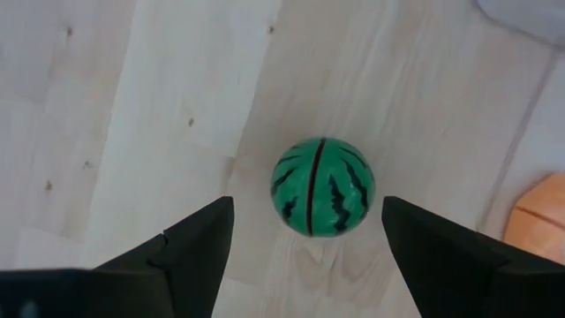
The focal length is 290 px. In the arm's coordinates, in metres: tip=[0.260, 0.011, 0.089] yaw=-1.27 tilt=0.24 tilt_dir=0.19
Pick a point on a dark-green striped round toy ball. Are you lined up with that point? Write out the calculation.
Dark-green striped round toy ball: pixel (322, 186)
Where the gripper would land: (301, 186)
Offset right in the image ≈ 0.011 m
Offset up in the image ≈ 0.000 m
Image right, in the arm's axes = (cos(yaw), sin(yaw)) = (cos(-1.27), sin(-1.27)) = (0.296, -0.955)
Image up, in the arm's axes = (-sin(yaw), cos(yaw)) = (0.955, 0.296)
Move = offset right * image right + offset up * image up = 0.011 * (0.296, -0.955) + 0.000 * (0.955, 0.296) = (0.003, -0.011) m
Target = tip + move = (0.260, 0.011) + (0.003, -0.011) = (0.263, 0.000) m
Length of the move = sqrt(0.003^2 + (-0.011)^2) = 0.011 m
Lined up (within 0.02 m)? 0.011 < 0.02, so yes
